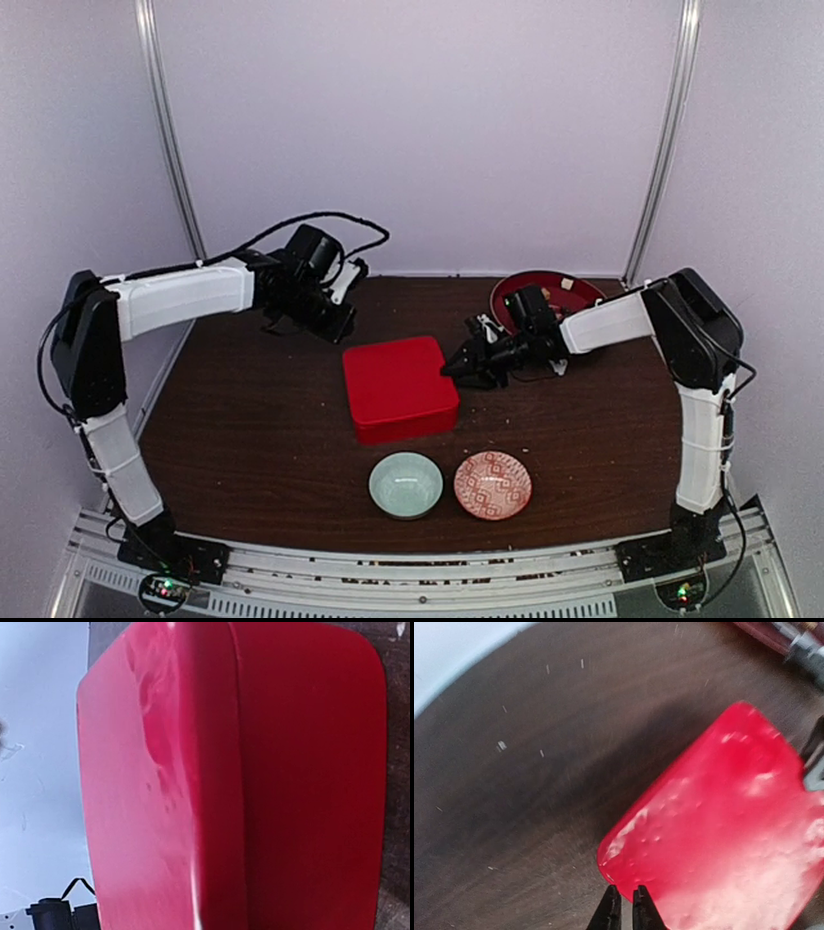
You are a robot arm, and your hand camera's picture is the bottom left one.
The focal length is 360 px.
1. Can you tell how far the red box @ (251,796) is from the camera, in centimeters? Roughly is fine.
around 8 cm
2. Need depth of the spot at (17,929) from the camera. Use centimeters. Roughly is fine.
around 50 cm
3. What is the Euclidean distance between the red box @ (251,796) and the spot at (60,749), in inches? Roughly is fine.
around 26 in
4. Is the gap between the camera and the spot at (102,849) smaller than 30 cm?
yes
